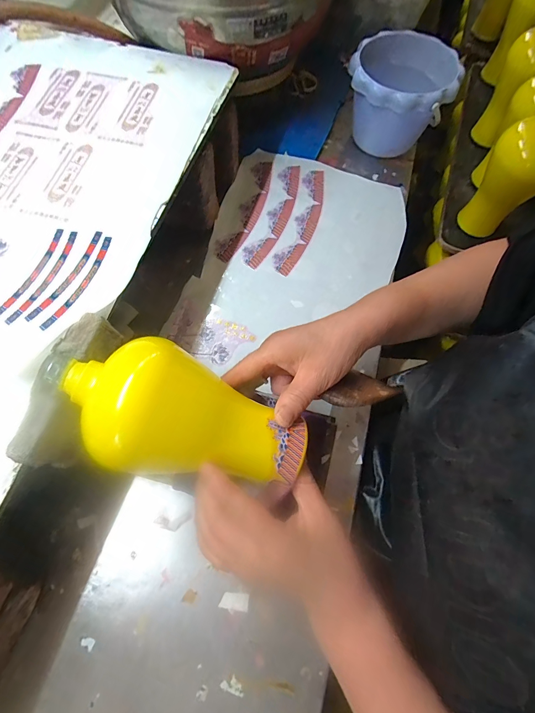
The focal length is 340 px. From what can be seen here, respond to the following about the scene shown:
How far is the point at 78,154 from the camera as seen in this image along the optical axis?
1.229 ft

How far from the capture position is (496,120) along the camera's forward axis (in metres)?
0.687

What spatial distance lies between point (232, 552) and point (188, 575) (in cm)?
12.0

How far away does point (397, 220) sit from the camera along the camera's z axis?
0.521 metres

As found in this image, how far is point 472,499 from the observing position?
23.6cm

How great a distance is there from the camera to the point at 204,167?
408 millimetres

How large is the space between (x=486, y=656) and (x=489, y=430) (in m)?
0.142

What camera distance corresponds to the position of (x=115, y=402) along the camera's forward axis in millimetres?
241

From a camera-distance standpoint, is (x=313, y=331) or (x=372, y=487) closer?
(x=313, y=331)

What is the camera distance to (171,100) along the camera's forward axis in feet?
1.327

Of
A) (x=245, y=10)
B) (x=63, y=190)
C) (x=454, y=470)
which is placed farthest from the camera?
(x=245, y=10)

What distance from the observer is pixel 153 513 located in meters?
0.365

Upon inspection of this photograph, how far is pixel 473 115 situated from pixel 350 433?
2.730 feet

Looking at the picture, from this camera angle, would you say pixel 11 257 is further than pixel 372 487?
No

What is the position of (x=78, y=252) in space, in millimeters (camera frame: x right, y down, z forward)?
(-185, -101, 329)

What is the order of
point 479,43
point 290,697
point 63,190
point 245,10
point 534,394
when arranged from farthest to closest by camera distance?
point 479,43 → point 245,10 → point 63,190 → point 290,697 → point 534,394

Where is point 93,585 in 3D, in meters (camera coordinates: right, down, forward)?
(-0.177, 0.231, 0.340)

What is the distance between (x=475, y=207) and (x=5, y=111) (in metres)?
0.706

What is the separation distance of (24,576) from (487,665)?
397mm

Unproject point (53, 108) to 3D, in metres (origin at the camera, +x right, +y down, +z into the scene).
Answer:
(-0.256, -0.296, 0.401)

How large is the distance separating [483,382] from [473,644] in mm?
174

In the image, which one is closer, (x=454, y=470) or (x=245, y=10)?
(x=454, y=470)

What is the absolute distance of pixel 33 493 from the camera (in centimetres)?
35.1
